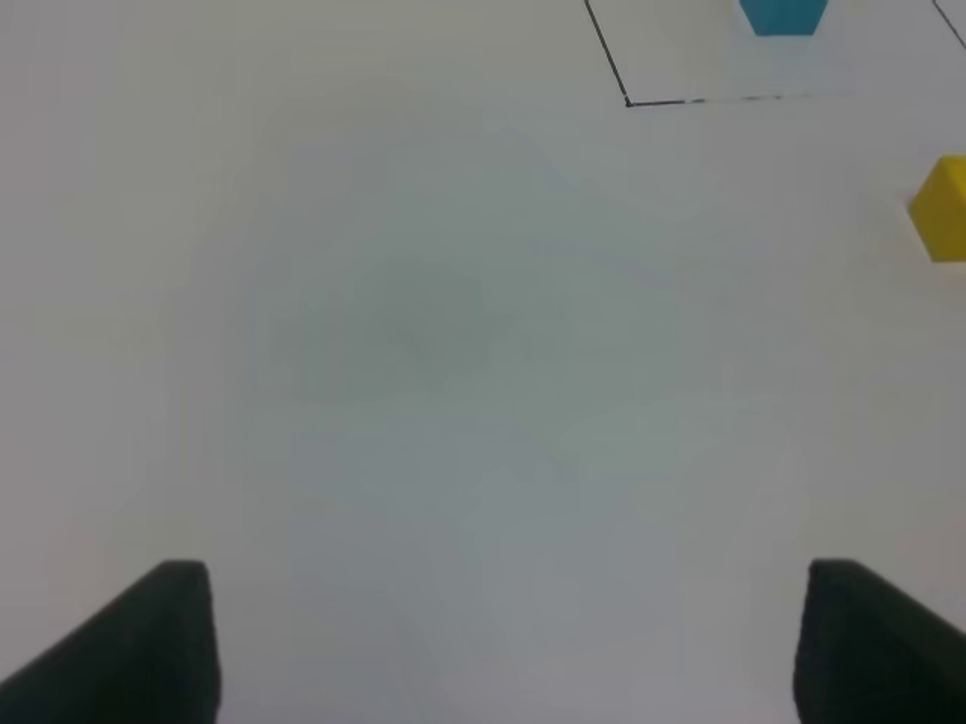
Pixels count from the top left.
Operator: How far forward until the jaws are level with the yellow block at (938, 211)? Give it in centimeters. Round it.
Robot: 36 centimeters
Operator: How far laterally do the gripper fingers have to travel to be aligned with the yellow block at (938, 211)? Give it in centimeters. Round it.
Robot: 23 centimeters right
